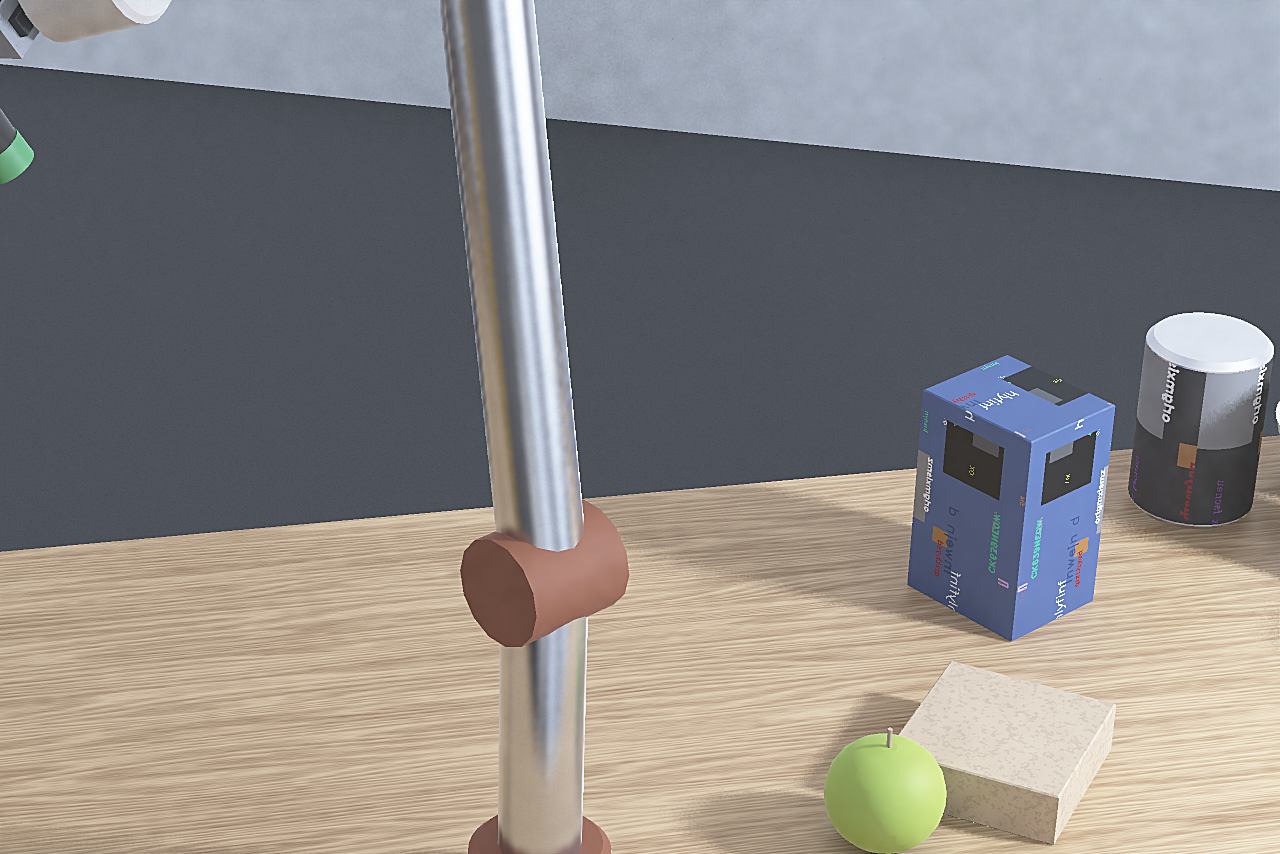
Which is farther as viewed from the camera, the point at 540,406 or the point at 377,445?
the point at 377,445

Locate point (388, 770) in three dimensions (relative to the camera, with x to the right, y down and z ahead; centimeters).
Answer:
(-12.8, 17.5, 157.3)

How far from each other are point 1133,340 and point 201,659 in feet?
8.121

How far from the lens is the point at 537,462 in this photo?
53.26 inches

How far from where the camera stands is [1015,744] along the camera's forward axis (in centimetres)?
155.8

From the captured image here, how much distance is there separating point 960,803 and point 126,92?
10.746 ft

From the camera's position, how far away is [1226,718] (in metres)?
1.639

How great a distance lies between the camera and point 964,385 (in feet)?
5.571

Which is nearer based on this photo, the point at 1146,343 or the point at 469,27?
the point at 469,27

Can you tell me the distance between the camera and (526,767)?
1.420 meters

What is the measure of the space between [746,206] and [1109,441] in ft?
8.643

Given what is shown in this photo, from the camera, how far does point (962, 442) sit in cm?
168.2

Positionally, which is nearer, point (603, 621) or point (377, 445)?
point (603, 621)

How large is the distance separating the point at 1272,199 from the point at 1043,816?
2.986 meters

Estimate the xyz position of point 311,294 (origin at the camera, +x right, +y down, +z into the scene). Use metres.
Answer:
(-0.428, -0.172, 4.012)

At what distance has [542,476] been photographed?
53.37 inches

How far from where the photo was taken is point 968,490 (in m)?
1.689
